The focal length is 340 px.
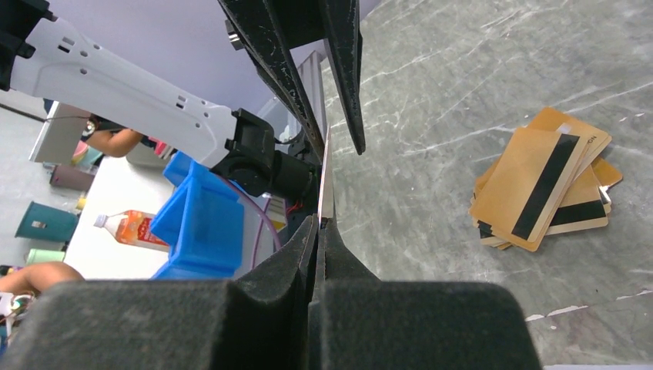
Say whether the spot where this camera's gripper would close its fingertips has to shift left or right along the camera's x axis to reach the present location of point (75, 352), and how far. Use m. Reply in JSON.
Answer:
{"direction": "left", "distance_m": 0.017}

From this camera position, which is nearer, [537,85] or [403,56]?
[537,85]

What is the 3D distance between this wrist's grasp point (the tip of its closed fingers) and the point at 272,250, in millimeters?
385

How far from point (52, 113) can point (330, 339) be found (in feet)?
3.265

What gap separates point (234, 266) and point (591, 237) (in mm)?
497

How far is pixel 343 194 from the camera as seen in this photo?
443mm

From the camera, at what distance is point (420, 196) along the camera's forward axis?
349 mm

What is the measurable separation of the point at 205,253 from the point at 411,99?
1.285 ft

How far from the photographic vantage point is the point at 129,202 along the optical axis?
2.495 metres

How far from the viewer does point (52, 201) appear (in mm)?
2424

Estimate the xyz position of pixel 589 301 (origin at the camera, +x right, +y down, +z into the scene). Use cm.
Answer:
(16.8, 7.7, 21.6)

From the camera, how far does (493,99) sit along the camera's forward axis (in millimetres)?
322

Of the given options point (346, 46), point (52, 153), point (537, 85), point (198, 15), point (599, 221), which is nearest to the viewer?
point (346, 46)

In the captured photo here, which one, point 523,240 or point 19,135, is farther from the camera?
point 19,135

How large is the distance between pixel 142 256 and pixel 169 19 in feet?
6.838

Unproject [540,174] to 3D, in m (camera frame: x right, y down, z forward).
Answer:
(0.159, -0.007, 0.254)

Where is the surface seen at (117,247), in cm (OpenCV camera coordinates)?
(-144.5, 42.7, 222.4)

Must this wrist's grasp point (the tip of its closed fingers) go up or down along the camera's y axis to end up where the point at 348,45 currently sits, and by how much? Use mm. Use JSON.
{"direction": "up", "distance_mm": 84}

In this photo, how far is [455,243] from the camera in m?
0.301

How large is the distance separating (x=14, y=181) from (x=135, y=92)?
2.870m

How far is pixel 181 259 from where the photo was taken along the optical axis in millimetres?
510

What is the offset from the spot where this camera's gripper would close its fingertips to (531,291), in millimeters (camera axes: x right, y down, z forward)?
(151, 60, 93)

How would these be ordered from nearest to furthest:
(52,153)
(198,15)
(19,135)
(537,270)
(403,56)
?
(537,270) → (403,56) → (198,15) → (52,153) → (19,135)

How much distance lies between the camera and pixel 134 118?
13.86 inches

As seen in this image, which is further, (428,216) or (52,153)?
(52,153)

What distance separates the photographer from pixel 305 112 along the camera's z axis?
0.171 metres

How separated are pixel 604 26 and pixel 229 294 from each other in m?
0.358
